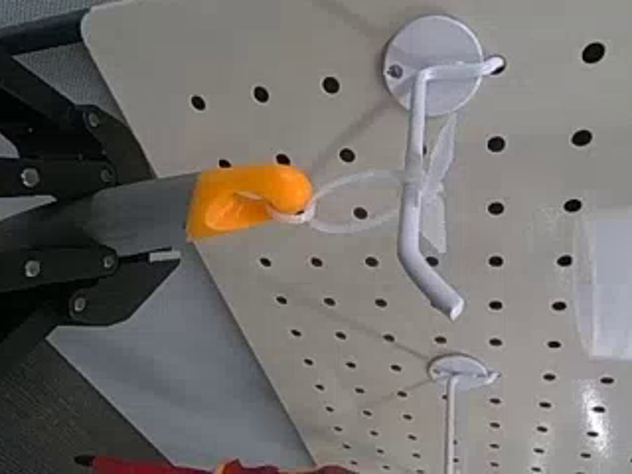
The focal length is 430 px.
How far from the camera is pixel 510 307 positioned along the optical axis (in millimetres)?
201

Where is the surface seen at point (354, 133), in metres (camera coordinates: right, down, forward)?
(0.015, -0.040, 0.167)

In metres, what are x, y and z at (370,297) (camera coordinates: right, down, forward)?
(0.029, 0.032, 0.224)

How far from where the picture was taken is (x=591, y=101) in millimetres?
134

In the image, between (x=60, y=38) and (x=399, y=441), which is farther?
(x=399, y=441)

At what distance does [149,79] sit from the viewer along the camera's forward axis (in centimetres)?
17.9

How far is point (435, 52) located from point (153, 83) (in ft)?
0.37

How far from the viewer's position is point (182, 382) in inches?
16.25

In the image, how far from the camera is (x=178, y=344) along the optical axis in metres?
0.37

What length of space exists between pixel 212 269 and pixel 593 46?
20.3 centimetres

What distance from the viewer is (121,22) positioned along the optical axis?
0.17m

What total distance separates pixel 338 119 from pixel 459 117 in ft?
0.15

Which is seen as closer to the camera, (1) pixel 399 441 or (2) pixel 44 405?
(1) pixel 399 441

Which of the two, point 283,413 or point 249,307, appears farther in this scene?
point 283,413

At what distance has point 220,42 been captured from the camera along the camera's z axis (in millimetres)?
160

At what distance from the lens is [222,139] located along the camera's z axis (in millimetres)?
187

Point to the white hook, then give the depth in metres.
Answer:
[413, 210], 0.087 metres
